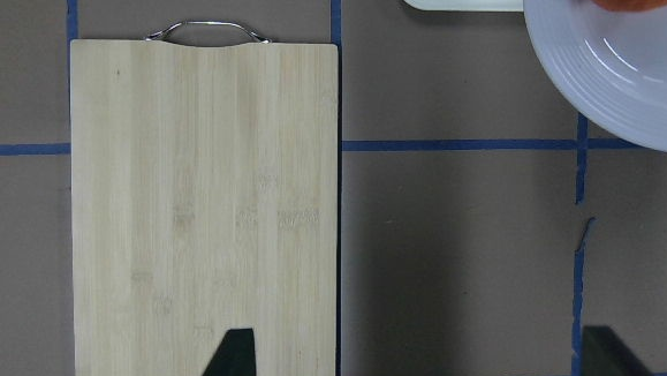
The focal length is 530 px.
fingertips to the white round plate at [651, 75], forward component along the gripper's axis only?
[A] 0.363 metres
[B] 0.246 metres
B
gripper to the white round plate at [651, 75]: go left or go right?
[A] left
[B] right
B
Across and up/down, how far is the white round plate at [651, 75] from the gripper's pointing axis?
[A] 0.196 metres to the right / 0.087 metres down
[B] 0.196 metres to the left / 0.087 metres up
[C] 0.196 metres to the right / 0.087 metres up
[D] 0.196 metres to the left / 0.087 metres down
C
